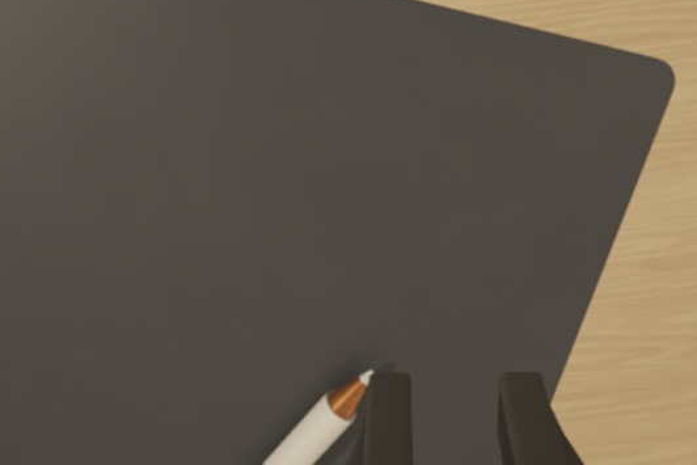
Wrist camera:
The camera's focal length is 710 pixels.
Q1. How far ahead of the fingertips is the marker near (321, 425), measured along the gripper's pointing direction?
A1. Roughly 114 millimetres.

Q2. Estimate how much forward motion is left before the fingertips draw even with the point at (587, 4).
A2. Roughly 133 millimetres.

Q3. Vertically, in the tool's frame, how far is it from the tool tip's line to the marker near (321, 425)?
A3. Down 107 millimetres.

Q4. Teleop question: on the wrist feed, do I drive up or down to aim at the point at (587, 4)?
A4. Up.

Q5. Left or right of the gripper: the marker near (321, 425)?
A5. Left.

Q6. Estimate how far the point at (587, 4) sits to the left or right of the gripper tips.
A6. Right 55 millimetres.

